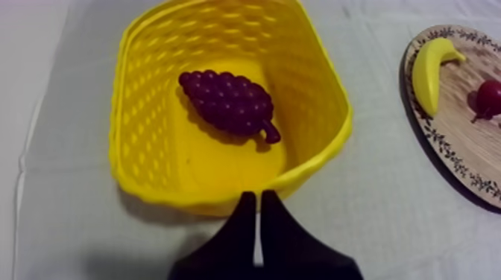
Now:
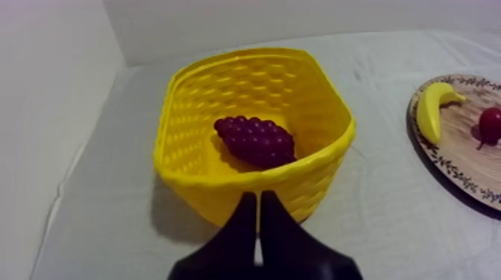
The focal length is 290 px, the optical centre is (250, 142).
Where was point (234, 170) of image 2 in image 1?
[204, 134]
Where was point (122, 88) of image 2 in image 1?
[76, 26]
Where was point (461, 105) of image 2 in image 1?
[459, 64]
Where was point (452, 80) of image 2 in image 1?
[452, 32]
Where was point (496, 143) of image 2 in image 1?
[491, 118]
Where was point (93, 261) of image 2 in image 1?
[68, 247]
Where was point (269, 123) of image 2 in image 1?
[243, 80]
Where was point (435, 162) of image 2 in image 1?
[428, 137]
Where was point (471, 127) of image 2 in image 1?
[468, 94]
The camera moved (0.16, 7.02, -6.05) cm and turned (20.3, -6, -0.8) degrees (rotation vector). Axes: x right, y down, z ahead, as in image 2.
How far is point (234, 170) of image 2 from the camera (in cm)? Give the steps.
Same point in image 1: (204, 134)
Lens distortion: small
Without the rotation = (204, 134) rotated by (-20.3, 6, 0.8) degrees = (233, 239)
Disparity in y = 239 − 170 = 69 px
Pixels from centre = 239 − 142 = 97 px
Depth = (focal length × move down − pixels from centre × move ahead) / disparity = (290 × 7.02 − 97 × (-6.05)) / 69 = (2035.8 − (-586.85)) / 69 = 2622.65 / 69 = 38.0 cm
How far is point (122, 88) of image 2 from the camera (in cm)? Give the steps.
Same point in image 1: (76, 26)
Lens distortion: too large to triangulate
Depth by eye ≈ 61.6 cm
